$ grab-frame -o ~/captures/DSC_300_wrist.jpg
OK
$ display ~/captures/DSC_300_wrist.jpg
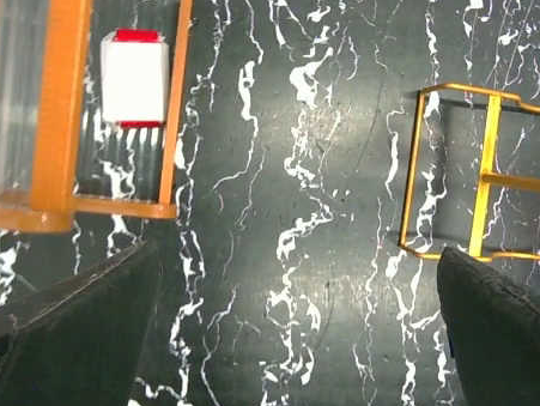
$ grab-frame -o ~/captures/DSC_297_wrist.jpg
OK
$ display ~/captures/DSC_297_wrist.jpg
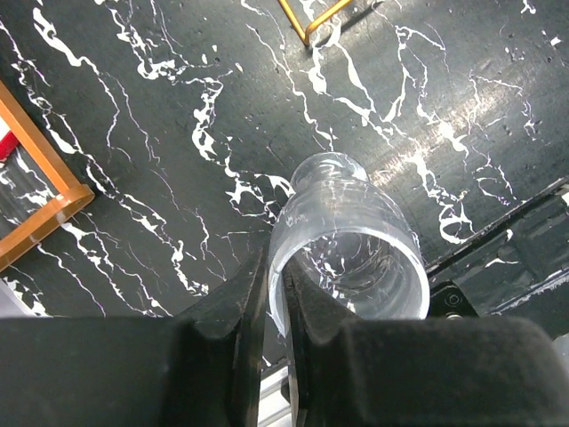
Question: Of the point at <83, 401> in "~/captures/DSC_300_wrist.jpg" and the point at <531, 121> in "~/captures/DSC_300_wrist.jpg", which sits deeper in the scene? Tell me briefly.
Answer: The point at <531, 121> in "~/captures/DSC_300_wrist.jpg", it's more distant.

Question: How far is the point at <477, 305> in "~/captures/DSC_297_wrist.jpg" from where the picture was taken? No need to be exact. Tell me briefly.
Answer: Depth: 316mm.

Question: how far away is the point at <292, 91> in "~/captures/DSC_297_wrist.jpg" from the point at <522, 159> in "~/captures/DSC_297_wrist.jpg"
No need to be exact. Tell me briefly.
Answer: The distance is about 195mm.

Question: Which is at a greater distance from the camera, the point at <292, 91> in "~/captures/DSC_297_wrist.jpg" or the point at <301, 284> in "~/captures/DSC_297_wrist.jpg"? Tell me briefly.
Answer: The point at <292, 91> in "~/captures/DSC_297_wrist.jpg" is the more distant one.

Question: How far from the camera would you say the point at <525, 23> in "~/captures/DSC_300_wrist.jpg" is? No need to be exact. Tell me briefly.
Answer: Roughly 440mm from the viewpoint.

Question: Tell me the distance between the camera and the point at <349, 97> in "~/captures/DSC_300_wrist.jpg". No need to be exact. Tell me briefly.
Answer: 431mm from the camera.

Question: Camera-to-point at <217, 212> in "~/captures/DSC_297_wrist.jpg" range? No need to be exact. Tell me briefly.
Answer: 308mm, roughly.

